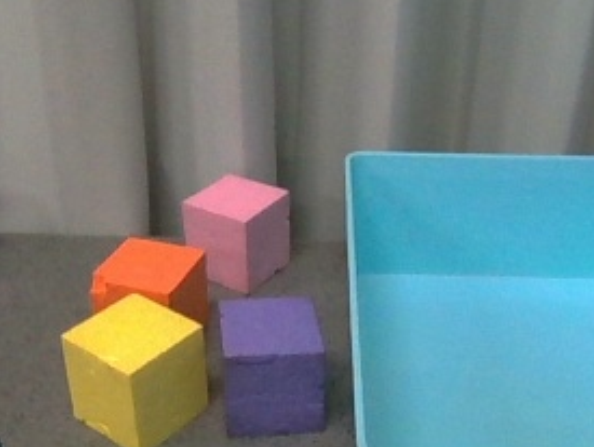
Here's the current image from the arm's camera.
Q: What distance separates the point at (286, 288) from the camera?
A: 66.7 cm
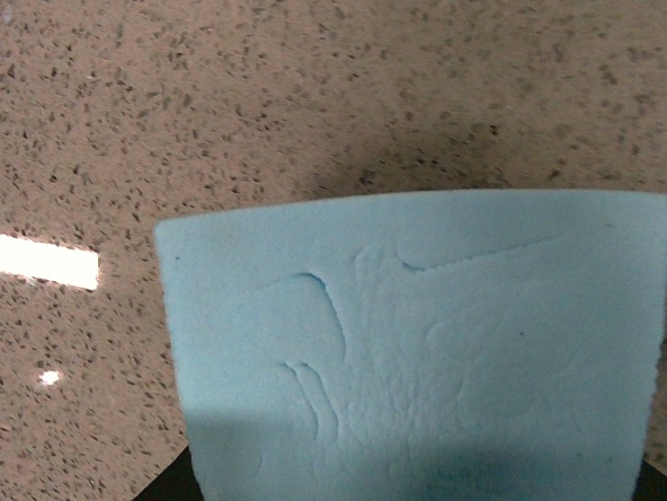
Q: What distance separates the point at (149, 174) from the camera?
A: 14.0 cm
